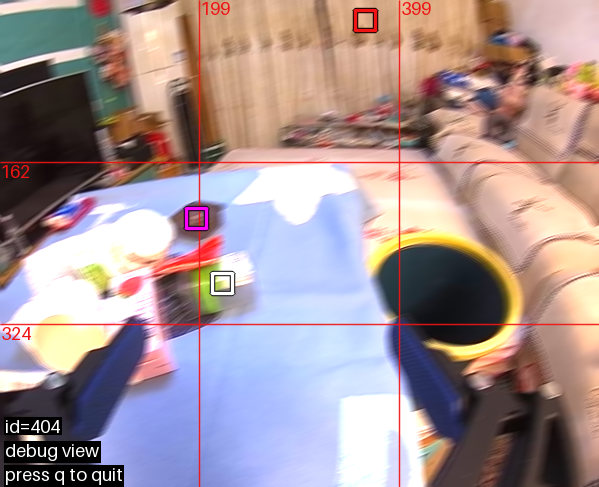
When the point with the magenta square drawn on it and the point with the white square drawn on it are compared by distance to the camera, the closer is the point with the white square drawn on it.
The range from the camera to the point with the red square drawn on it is 208.9 cm.
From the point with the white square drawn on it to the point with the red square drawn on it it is 286.9 cm.
